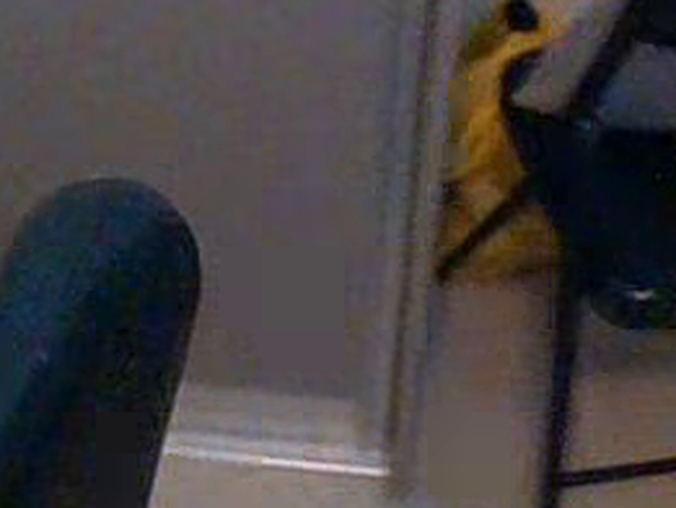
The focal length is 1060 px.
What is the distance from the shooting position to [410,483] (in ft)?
3.427

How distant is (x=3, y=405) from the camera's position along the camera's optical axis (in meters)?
0.070

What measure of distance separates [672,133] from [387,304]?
28.1cm

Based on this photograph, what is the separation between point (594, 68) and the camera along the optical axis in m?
0.710

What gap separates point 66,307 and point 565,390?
0.752 m

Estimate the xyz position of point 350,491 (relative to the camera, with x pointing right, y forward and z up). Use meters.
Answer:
(0.014, 1.034, -0.226)

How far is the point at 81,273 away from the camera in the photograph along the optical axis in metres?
0.083

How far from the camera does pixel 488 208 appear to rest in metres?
1.252

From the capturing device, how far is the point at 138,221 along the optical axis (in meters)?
0.094

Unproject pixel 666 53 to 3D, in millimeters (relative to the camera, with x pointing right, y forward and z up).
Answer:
(226, 707, 138)

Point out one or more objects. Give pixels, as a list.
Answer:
- yellow bag [493, 141]

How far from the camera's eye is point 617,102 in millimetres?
796

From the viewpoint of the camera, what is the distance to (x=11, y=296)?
8.4cm
